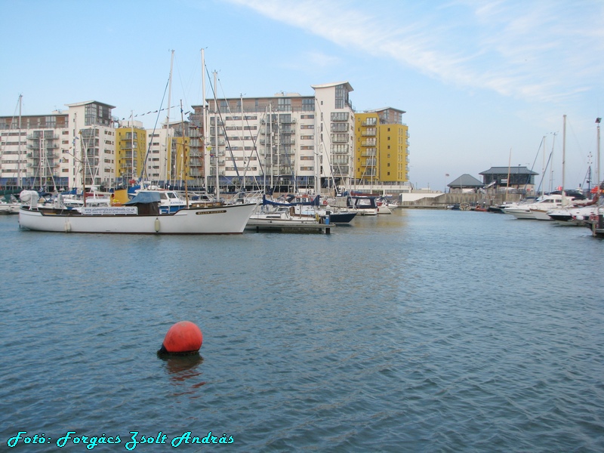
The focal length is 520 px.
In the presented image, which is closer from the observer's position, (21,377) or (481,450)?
(481,450)

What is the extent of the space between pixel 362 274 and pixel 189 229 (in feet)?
70.2

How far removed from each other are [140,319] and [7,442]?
24.6 feet

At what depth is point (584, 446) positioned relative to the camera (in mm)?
8852

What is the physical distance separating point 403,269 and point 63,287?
16884 mm

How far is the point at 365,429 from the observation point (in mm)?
9266

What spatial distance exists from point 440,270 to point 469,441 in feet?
65.5

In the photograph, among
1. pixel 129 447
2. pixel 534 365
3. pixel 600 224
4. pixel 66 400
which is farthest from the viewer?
pixel 600 224

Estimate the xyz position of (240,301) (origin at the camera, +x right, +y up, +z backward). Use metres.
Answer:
(-2.21, -2.70, -18.83)

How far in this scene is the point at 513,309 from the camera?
60.8ft

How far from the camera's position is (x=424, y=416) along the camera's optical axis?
9.82 metres

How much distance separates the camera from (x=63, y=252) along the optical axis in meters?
32.9

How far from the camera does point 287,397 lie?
412 inches

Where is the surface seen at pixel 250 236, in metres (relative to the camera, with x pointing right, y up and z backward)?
(-4.47, -0.88, -45.34)

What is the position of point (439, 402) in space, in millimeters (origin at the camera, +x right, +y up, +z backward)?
(2733, -3497, -10398)

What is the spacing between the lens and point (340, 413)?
9.86 m

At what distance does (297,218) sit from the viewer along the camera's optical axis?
53.0m

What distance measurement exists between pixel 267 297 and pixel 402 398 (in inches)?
380

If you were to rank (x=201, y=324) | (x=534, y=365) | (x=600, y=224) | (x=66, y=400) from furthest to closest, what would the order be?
(x=600, y=224)
(x=201, y=324)
(x=534, y=365)
(x=66, y=400)

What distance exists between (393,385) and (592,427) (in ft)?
12.3

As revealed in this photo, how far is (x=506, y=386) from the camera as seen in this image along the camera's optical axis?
443 inches

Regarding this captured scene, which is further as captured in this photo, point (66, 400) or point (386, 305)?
point (386, 305)

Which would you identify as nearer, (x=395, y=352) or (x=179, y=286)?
(x=395, y=352)
